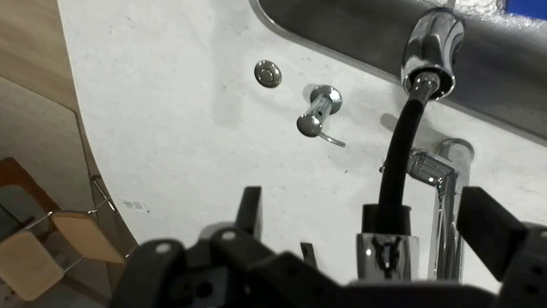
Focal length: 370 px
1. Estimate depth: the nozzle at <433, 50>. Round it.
About 27 centimetres
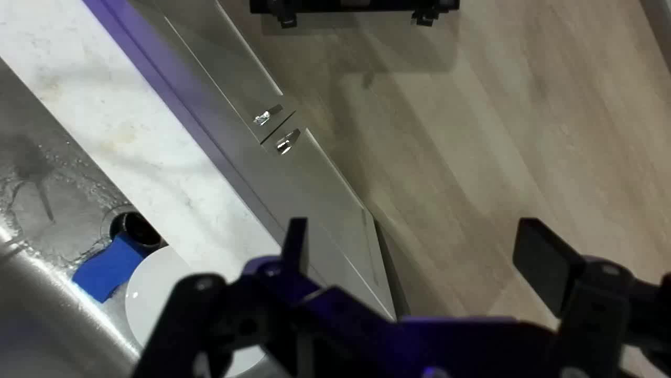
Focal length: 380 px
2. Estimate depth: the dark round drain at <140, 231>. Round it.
About 69 centimetres
